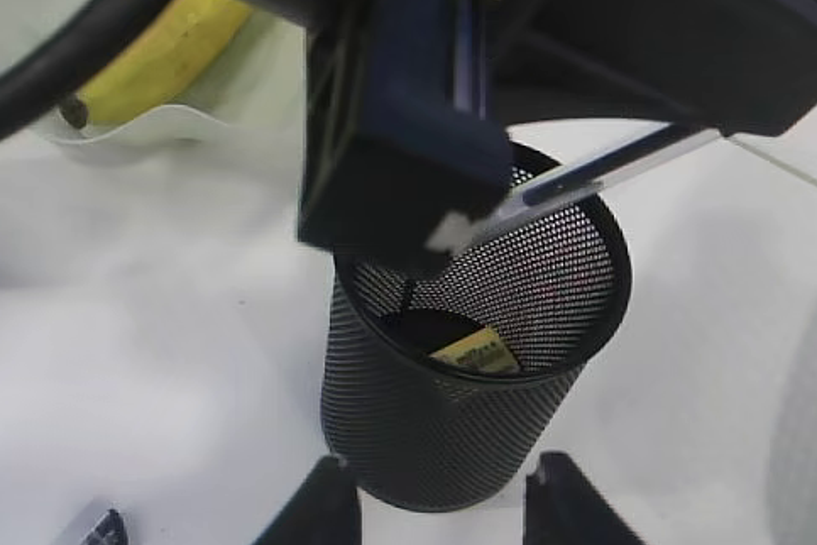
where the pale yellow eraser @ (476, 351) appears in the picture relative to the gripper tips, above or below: above
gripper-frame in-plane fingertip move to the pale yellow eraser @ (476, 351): 0.016 meters right, then 0.070 meters down
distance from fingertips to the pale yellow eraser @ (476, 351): 0.187 meters
